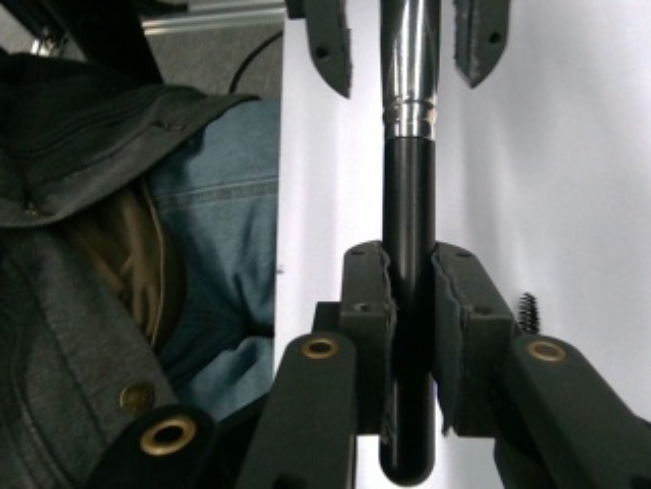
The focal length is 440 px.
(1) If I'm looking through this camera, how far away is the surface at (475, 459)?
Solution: ~0.149 m
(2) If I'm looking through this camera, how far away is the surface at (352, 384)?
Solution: ~0.061 m
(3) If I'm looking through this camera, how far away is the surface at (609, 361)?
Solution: ~0.152 m
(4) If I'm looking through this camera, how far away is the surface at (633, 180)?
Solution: ~0.174 m
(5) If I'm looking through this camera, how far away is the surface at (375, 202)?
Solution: ~0.191 m
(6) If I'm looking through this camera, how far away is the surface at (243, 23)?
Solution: ~1.050 m
